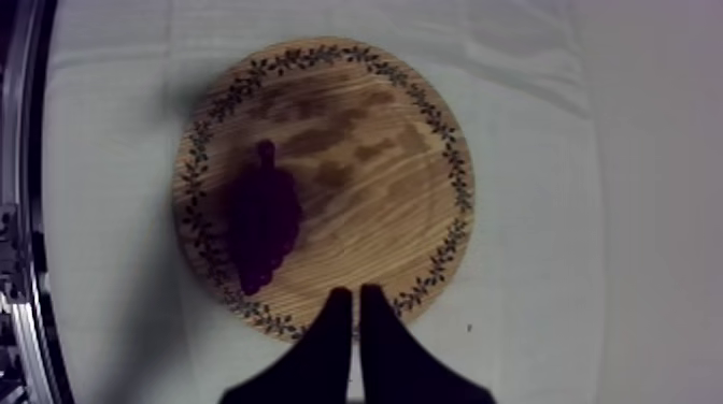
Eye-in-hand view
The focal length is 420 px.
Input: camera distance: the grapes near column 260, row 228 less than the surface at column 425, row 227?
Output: yes
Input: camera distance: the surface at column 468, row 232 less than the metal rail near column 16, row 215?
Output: no
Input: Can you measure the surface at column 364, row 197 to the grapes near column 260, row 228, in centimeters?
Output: 10.5 centimeters
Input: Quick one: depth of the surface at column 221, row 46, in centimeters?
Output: Approximately 35.8 centimeters.
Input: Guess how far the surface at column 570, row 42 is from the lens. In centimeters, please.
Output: 50.4 centimeters from the camera.
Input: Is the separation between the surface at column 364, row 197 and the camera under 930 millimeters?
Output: yes
